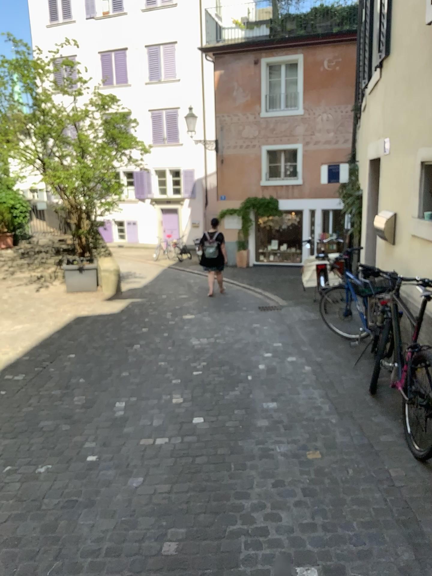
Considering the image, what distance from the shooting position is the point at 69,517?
2.56 m

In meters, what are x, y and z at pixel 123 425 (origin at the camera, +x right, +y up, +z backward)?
(-0.70, -1.05, -3.66)

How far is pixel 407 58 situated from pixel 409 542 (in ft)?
13.1

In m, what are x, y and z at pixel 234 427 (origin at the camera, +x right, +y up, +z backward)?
(0.12, -1.03, -3.53)

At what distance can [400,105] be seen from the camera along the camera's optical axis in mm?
4598

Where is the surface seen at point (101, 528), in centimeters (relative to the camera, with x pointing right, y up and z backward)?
(-58, -122, -245)

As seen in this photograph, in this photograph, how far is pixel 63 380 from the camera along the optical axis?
4.75m

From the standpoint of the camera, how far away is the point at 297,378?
4500 millimetres

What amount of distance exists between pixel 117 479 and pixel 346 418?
171 centimetres

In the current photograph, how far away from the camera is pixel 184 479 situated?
287 centimetres

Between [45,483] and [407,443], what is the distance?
7.50 feet

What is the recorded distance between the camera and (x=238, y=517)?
2473 millimetres

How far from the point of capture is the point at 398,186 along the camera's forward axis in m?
4.78

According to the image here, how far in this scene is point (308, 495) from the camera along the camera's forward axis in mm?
2635

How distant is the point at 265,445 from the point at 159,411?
1.02 meters

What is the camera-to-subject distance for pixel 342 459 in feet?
9.84

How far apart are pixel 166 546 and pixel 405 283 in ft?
10.4
